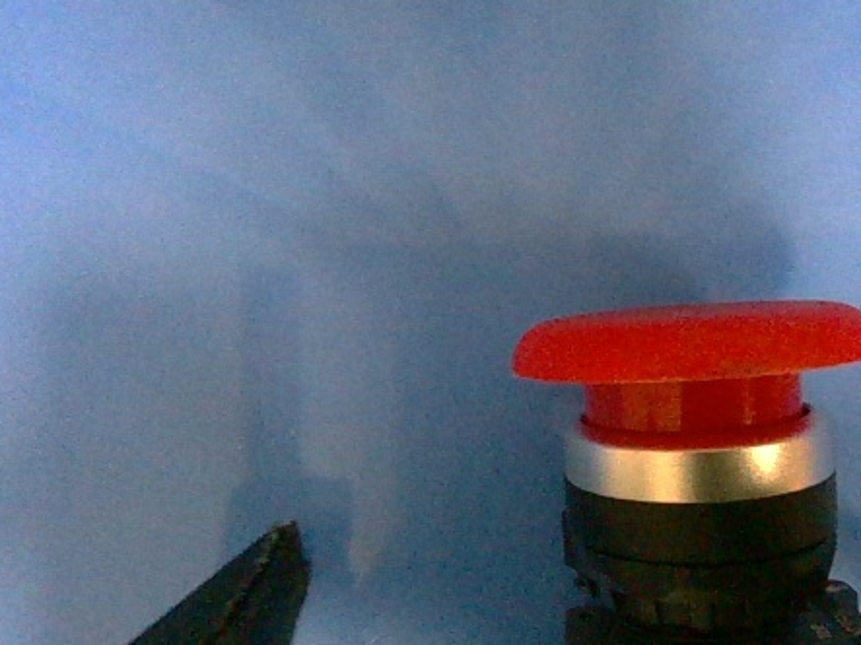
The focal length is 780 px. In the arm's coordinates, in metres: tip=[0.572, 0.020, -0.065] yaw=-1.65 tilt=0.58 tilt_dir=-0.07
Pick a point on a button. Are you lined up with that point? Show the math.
Button: at (700, 476)
Where the gripper would land: (582, 534)
Gap right in the image ≈ 0.008 m
Gap up in the image ≈ 0.010 m
Image right, in the arm's axes = (cos(yaw), sin(yaw)) = (cos(-1.65), sin(-1.65)) = (-0.079, -0.997)
Image up, in the arm's axes = (-sin(yaw), cos(yaw)) = (0.997, -0.079)
Move = gap right × image right + gap up × image up = 0.008 × (-0.079, -0.997) + 0.010 × (0.997, -0.079) = (0.009, -0.009) m
Target = tip + move = (0.572, 0.020) + (0.009, -0.009) = (0.581, 0.011) m
Distance to move = √(0.009² + (-0.009)²) = 0.013 m
Lined up (within 0.02 m)? 0.013 < 0.02, so yes
